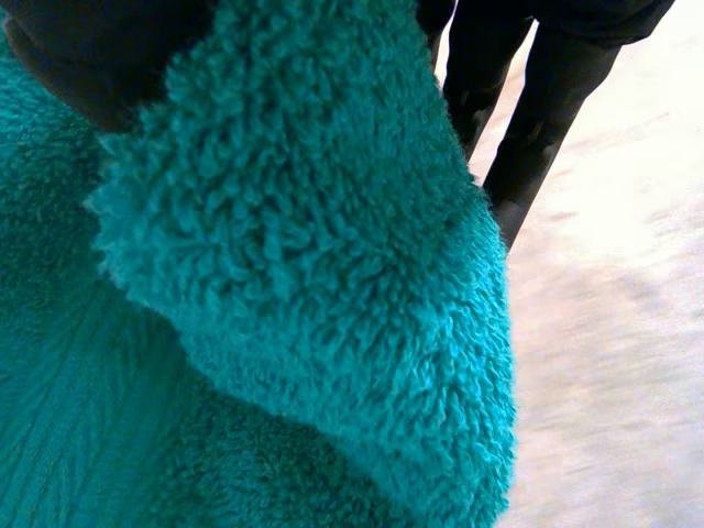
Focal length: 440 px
Tell me how far into the scene point (660,165) sits, measured from the camera. Roughly is fine.
about 55cm
How far off is point (640,276) from whoever took this picture? Roughly is fine.
about 51cm
Depth-wise, point (646,499) or point (684,233): which comes first?
point (646,499)
Give me the range from the camera to point (694,323). Roughly is fine.
about 48cm
does point (598,328) sit further than 100cm away from the lens
no
From the camera, how far is point (513,321)? Roughly is fine.
about 52cm
Please estimate how far point (694,323) lies from point (660,165). Roughly is fine.
about 20cm
